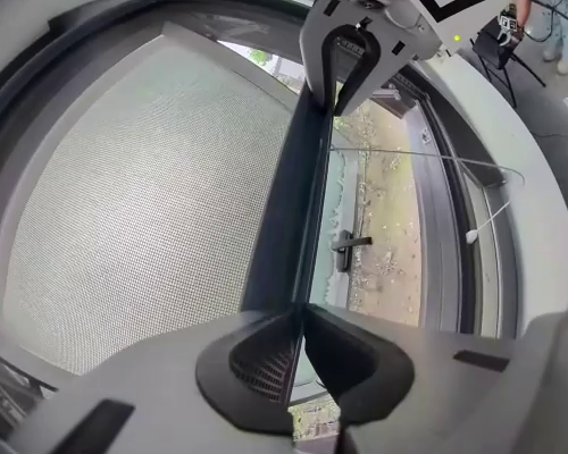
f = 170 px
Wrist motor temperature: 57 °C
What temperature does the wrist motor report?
57 °C
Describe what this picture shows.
A wide-angle view from a gripper shows its jaws at a dark window frame, with a mesh panel on the left and a handle and bare ground seen on the right.
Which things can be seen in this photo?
A window with a handle, a mesh panel, a thin cord, gripper jaws, a black tripod-like stand and part of a person are in view.
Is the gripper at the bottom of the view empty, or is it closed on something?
The gripper looks closed on the edge of a dark upright frame.
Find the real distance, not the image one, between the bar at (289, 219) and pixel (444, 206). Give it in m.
0.325
